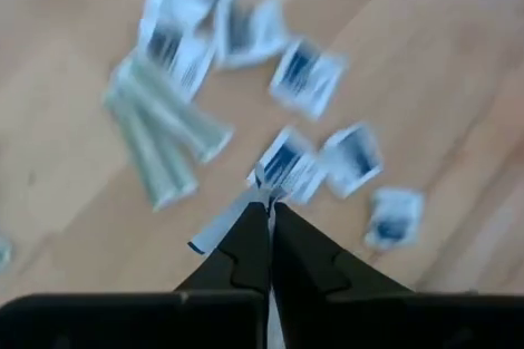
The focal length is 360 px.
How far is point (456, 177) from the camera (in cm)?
30.6
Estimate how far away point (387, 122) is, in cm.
29.2
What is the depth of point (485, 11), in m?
0.318
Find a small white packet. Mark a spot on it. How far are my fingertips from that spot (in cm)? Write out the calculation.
Where the fingertips would meet: at (264, 215), depth ≈ 11.0 cm
Small white packet: at (309, 74), depth ≈ 27.6 cm
Ahead = object depth - fingertip depth = 27.6 - 11.0 = 16.6 cm
Right of the fingertips ≈ 4.9 cm
Down from the fingertips ≈ -7.8 cm
Total distance = √(ahead² + right² + down²) = √(16.6² + 4.9² + (-7.8)²) = 19.0 cm
